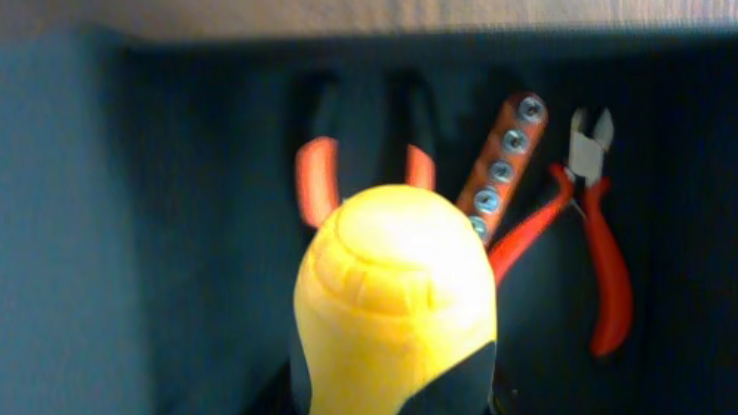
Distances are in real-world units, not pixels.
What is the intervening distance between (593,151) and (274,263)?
0.144m

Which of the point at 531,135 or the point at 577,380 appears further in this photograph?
the point at 577,380

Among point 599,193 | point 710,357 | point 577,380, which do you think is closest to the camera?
point 710,357

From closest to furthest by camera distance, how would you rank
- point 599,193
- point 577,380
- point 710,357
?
point 710,357 < point 599,193 < point 577,380

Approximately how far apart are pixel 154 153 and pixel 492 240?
0.129m

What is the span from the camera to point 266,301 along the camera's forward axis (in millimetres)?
226

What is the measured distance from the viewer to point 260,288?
226 mm

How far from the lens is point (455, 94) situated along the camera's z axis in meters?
0.194

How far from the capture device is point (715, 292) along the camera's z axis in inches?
5.69

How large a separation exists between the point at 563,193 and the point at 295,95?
0.386 ft

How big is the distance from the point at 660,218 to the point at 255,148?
0.169 m

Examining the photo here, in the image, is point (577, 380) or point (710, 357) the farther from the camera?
point (577, 380)

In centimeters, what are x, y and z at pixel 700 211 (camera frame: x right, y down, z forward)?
(11.0, 0.1, 15.3)

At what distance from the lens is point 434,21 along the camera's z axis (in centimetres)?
19.6

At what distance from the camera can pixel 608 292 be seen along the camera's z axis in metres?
0.191

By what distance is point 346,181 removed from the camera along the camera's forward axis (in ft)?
0.694

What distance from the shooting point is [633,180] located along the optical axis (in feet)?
0.612

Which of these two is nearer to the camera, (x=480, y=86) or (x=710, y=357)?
(x=710, y=357)

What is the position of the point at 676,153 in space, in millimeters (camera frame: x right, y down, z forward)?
(111, -20, 168)

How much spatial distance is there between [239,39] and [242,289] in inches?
4.30

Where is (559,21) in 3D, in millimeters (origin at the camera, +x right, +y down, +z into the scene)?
(77, -75, 189)

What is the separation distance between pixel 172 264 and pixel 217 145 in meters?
0.055

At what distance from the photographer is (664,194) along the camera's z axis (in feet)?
0.586
